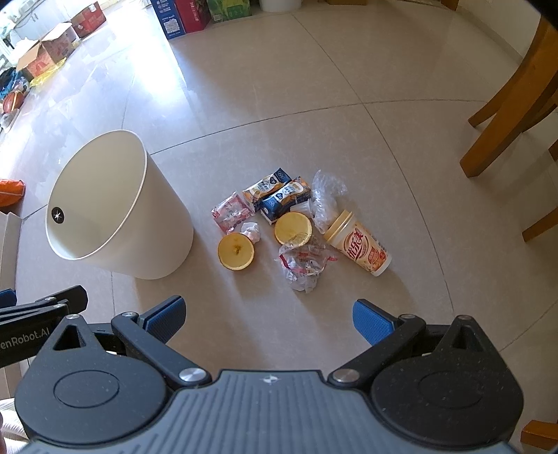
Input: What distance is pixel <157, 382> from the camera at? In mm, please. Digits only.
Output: 52
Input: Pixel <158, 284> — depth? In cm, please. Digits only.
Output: 55.1
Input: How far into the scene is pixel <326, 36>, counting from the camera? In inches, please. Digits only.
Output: 32.1
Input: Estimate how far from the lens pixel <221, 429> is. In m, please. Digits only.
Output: 0.040
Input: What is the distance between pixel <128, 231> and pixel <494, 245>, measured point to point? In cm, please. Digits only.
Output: 81.3
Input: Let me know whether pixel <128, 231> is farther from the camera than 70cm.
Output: no
